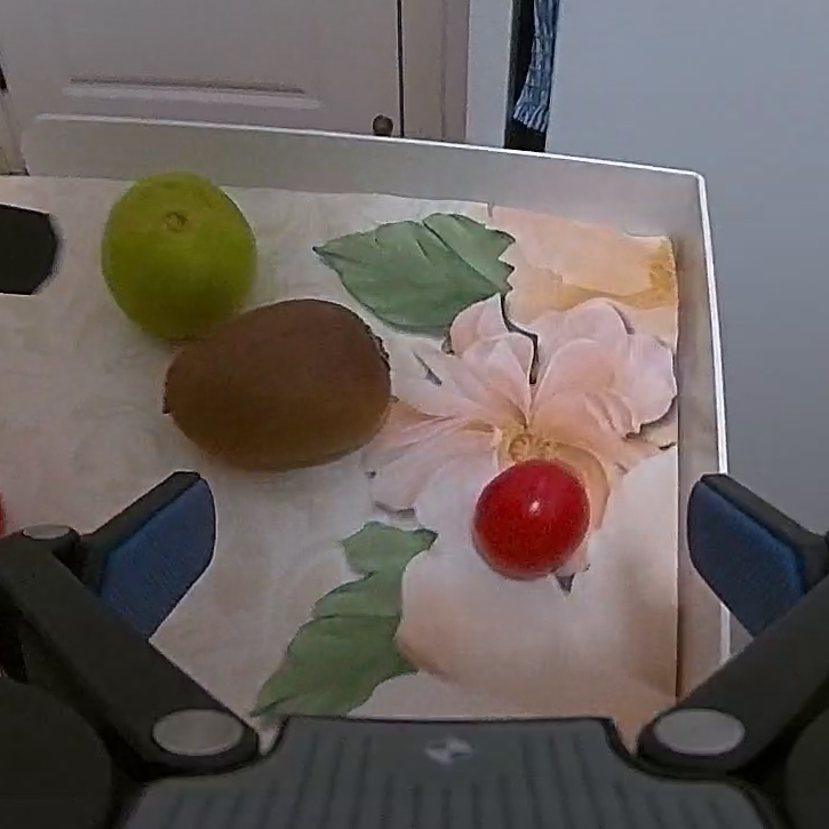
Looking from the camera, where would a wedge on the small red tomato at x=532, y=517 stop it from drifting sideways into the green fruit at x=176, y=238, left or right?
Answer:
left
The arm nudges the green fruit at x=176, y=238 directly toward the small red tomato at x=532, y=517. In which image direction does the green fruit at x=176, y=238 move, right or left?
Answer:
right
